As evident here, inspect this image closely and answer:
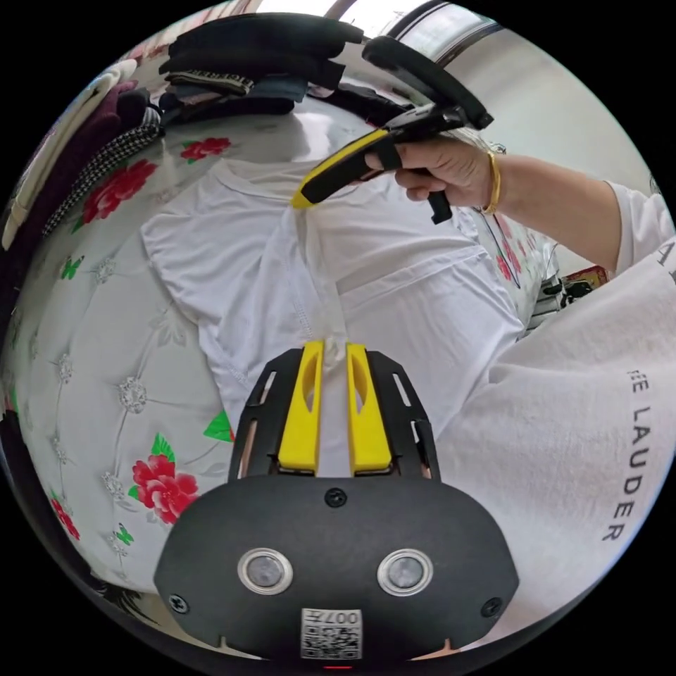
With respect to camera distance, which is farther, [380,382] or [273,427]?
[380,382]

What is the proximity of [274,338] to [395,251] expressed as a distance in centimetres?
18.6

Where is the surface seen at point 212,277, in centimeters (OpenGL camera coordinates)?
(-11.9, 6.2, -15.6)

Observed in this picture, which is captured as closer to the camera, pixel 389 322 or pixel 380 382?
pixel 380 382

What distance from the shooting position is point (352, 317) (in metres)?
0.200

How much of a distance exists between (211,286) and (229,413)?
11.3 centimetres

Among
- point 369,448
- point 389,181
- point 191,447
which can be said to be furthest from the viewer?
point 389,181

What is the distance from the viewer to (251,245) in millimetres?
174

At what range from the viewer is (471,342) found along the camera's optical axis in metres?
0.270

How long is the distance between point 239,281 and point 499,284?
502mm

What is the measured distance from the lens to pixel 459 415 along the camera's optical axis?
0.773ft

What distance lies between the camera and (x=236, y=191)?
176 millimetres

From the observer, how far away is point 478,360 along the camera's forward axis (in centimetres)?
26.8

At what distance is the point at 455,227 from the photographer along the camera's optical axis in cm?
32.4

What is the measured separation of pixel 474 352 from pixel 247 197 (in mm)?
378

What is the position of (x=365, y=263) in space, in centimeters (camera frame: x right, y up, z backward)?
(3.0, 9.3, -21.7)

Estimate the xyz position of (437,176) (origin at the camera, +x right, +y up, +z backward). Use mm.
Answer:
(83, 142, -120)

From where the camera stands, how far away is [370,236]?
0.751 ft

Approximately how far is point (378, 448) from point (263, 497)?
4.2 cm

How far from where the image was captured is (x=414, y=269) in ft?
0.804

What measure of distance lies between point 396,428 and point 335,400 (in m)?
0.113

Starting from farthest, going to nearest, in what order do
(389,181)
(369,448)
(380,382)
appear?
(389,181)
(380,382)
(369,448)
